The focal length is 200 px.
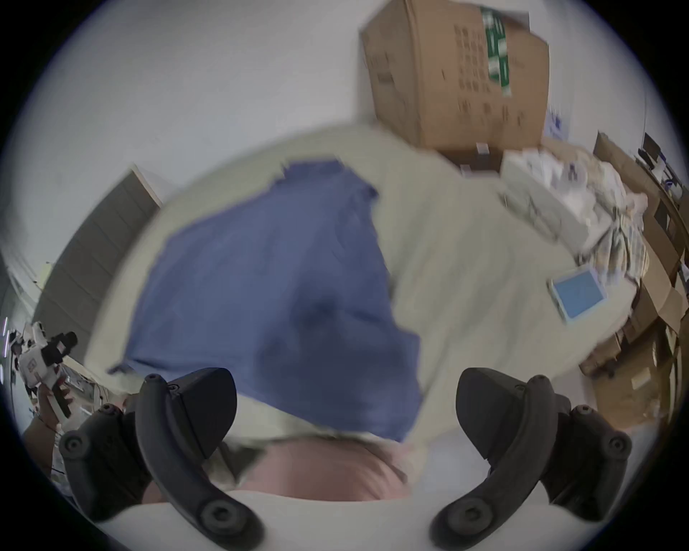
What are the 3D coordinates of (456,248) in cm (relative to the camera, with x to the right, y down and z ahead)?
(17.3, -4.2, 28.3)

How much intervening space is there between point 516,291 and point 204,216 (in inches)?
30.41

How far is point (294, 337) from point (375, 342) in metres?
0.103

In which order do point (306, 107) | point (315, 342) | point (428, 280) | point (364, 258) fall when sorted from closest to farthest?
point (315, 342) → point (428, 280) → point (364, 258) → point (306, 107)

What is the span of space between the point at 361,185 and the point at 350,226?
13.0cm

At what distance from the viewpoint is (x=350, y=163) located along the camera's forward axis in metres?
0.512

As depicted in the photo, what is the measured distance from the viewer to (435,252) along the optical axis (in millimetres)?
286

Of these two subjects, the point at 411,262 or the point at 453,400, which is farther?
the point at 411,262

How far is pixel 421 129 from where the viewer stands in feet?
1.460

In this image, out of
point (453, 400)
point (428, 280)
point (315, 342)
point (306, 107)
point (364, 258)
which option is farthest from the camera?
point (306, 107)

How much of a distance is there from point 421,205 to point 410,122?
0.344 m

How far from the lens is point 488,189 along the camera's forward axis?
0.355 meters

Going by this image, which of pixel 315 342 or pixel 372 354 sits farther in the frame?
pixel 315 342

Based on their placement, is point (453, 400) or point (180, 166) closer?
point (453, 400)

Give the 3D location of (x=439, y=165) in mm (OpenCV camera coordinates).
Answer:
(246, -287, 442)

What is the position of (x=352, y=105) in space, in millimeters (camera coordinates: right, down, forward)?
(41, -877, 808)

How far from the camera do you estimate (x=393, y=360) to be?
0.208 m

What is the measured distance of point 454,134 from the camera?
44.4 cm

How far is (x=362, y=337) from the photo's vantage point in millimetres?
231

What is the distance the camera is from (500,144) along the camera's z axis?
0.445m

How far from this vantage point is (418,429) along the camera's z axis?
165 mm

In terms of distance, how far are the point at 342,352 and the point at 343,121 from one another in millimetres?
1112

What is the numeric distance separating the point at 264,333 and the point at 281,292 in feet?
0.210
